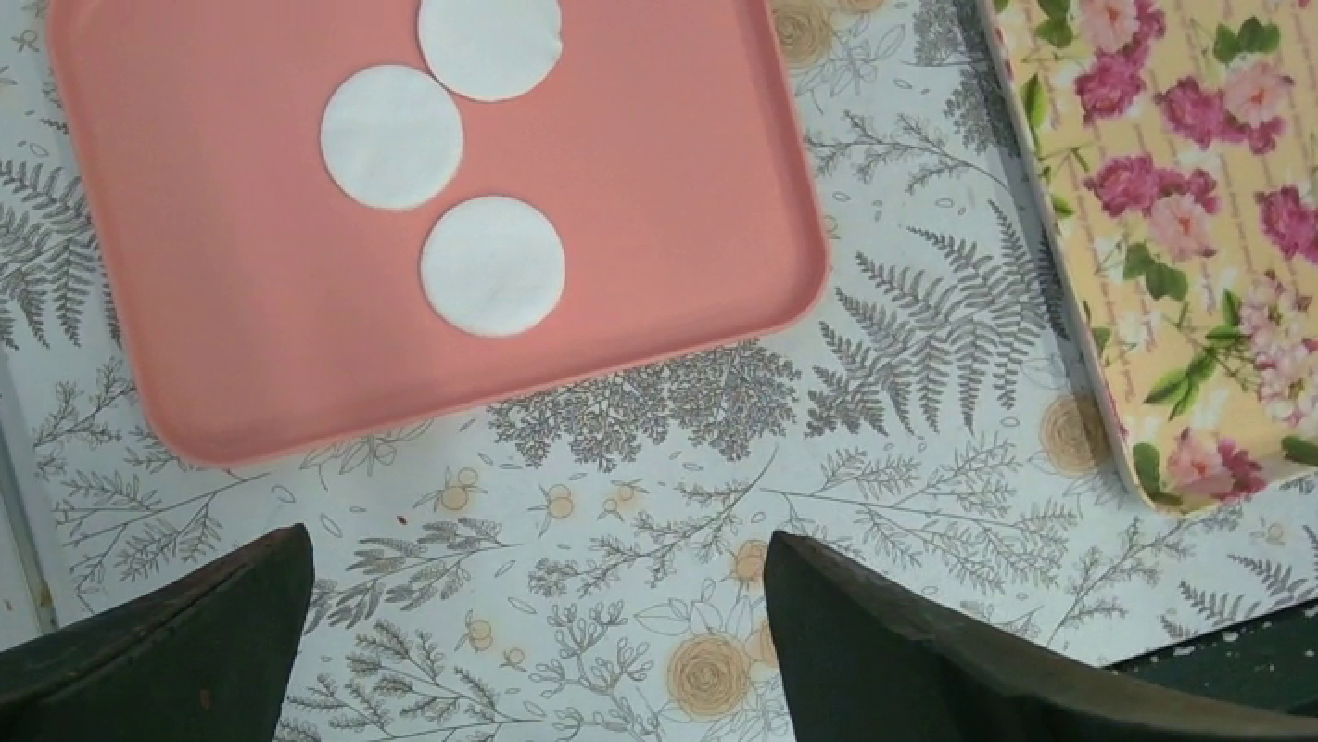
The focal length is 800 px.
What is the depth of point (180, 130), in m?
0.340
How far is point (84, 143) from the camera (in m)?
0.331
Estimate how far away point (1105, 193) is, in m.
0.379
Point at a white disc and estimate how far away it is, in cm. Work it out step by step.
Pixel: (392, 138)
Opposite edges: (392, 65), (392, 208)
Apparent span = 208 − 65 = 143 px
Actual span ≈ 6.3 cm
Distance from the camera = focal length × actual span ÷ apparent span = 800 × 6.3 ÷ 143 = 35.2 cm
